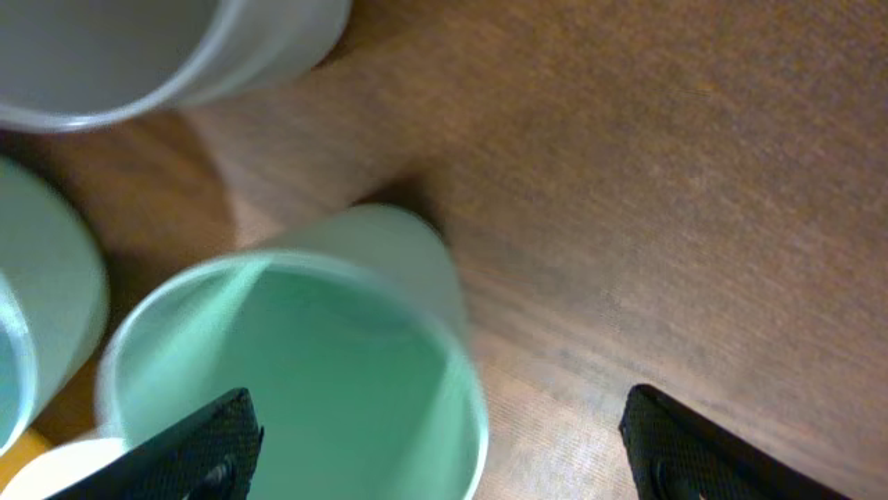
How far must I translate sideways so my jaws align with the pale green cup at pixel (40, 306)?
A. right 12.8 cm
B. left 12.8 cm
B
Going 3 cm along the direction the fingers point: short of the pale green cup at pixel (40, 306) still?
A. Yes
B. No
A
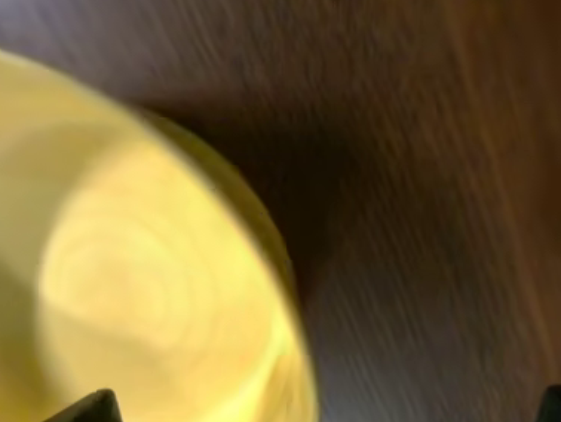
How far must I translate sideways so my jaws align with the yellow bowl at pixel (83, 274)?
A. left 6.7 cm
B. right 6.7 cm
A
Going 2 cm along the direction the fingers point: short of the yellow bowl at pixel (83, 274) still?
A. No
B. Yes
B
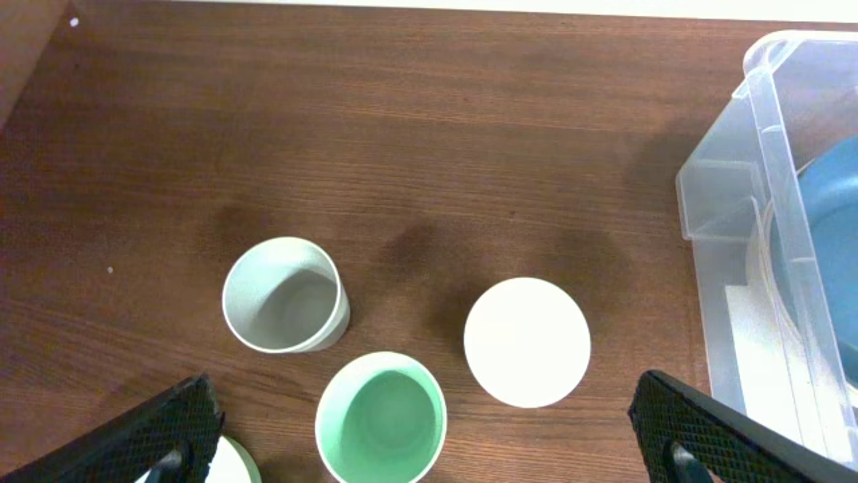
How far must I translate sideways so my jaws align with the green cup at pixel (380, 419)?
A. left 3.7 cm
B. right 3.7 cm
A
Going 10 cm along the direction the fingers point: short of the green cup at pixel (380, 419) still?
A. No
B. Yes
B
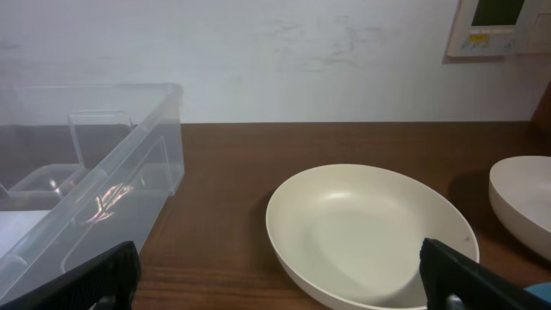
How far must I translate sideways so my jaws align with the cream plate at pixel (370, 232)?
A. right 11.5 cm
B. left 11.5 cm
A
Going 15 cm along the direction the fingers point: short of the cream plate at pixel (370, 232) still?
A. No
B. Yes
B
